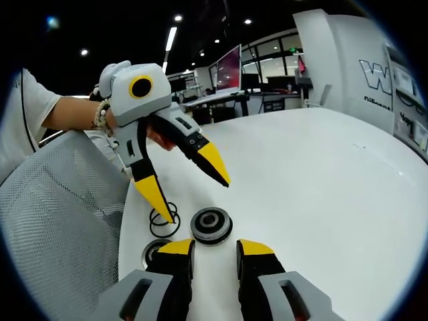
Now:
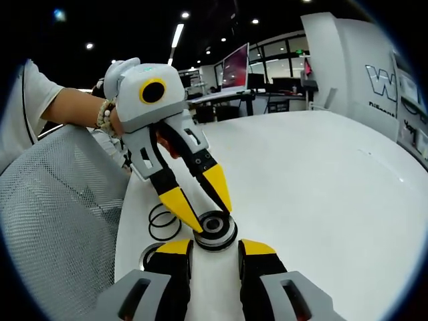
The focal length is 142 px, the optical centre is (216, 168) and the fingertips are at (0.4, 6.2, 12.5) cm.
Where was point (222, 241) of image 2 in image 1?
[217, 234]
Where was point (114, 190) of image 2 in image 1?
[115, 193]
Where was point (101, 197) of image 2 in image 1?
[103, 200]
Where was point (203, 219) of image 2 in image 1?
[200, 215]
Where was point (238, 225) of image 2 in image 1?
[233, 220]
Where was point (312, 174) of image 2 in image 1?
[306, 170]
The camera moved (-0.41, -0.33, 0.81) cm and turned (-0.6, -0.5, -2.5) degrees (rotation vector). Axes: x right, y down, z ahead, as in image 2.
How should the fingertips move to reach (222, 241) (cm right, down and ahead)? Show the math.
Same point in image 1: (217, 234)
Lens distortion: small
With the camera's turn undone = (217, 234) rotated by (0.6, 0.5, 2.5) degrees = (215, 232)
Parallax in y = 232 - 241 = -9 px, too small to triangulate
Depth by eye ≈ 11.5 cm
Right of the camera ≈ 0.6 cm
Down from the camera ≈ 6.5 cm
Offset = (right, down, depth) - fingertips = (0.6, 6.5, 11.5) - (0.4, 6.2, 12.5) = (0.2, 0.3, -1.0) cm
Between the fingers? yes
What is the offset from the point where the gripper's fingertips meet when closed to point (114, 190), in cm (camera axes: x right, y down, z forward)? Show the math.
Same point in image 1: (115, 193)
Lens distortion: too large to triangulate
Depth by eye ≈ 22.1 cm
Right of the camera ≈ -19.6 cm
Down from the camera ≈ 4.2 cm
Offset = (right, down, depth) - fingertips = (-19.6, 4.2, 22.1) - (0.4, 6.2, 12.5) = (-20.0, -2.0, 9.6) cm
Between the fingers? no
